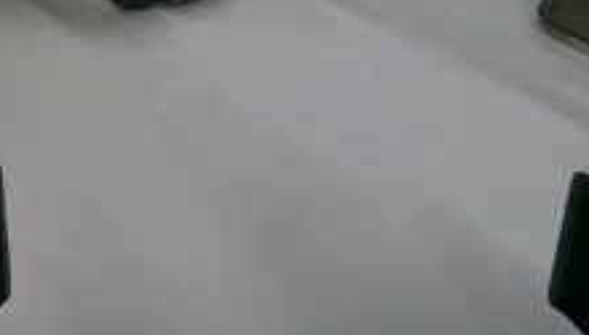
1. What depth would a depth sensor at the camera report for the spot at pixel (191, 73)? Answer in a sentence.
I'd estimate 19 centimetres.
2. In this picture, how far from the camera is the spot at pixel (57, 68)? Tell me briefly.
Around 19 centimetres.
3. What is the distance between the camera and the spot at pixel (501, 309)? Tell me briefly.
About 14 centimetres from the camera.
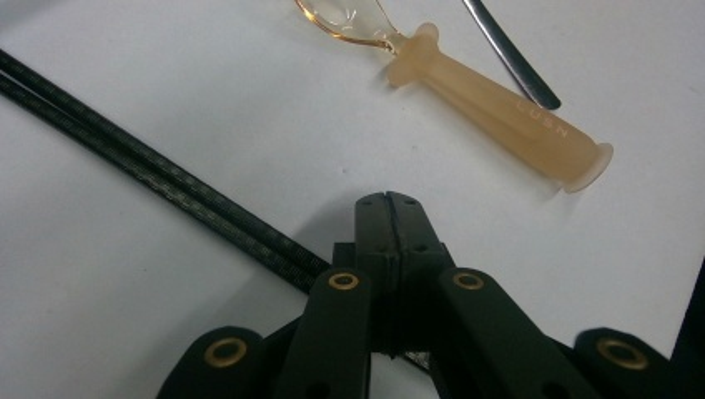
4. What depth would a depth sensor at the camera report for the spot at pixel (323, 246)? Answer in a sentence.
I'd estimate 11 centimetres.
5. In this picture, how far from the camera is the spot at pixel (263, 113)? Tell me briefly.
Around 12 centimetres.
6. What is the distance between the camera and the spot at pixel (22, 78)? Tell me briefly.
About 10 centimetres from the camera.
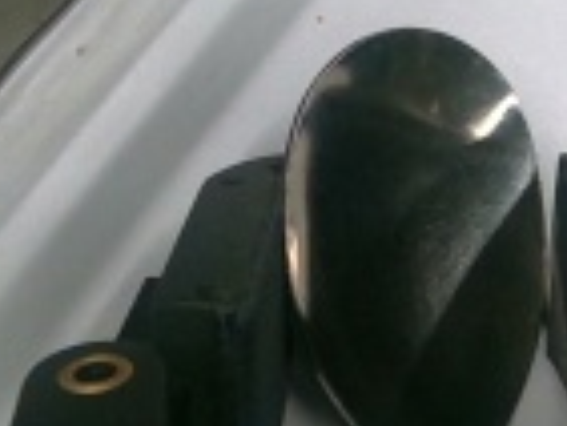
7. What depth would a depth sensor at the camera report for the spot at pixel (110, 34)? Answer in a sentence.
I'd estimate 13 centimetres.
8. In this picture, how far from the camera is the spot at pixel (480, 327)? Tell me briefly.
Around 9 centimetres.
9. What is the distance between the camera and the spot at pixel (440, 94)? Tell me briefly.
About 9 centimetres from the camera.
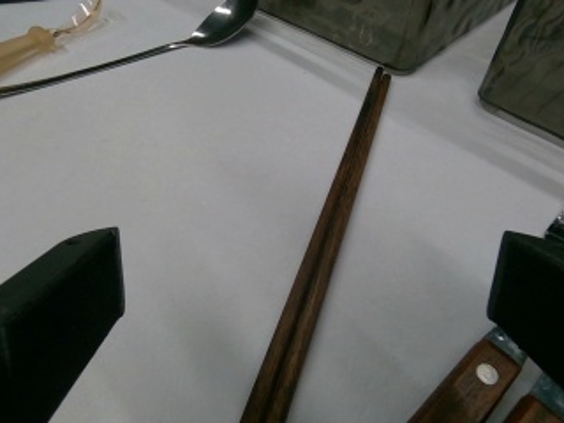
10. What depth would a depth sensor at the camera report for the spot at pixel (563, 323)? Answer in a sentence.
I'd estimate 7 centimetres.
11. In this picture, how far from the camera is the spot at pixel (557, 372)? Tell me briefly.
Around 8 centimetres.
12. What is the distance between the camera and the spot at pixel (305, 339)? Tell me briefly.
About 13 centimetres from the camera.
